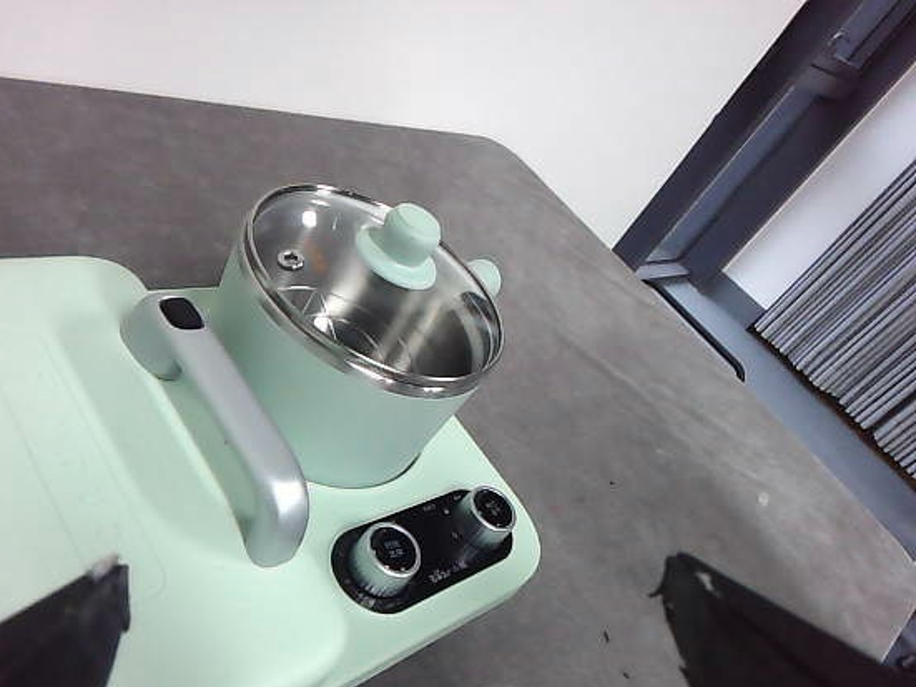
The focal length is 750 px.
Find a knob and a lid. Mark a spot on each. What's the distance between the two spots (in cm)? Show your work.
Knob: pixel (386, 556), depth ≈ 39.1 cm
Lid: pixel (356, 273), depth ≈ 41.1 cm
Difference across the image ≈ 15.1 cm
Depth difference = 41.1 - 39.1 = 2.0 cm
Straight-line distance = √(difference across the image² + depth difference²) = √(15.1² + 2.0²) = 15.2 cm
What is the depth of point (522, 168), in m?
1.07
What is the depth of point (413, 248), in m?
0.39
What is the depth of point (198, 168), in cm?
67.4
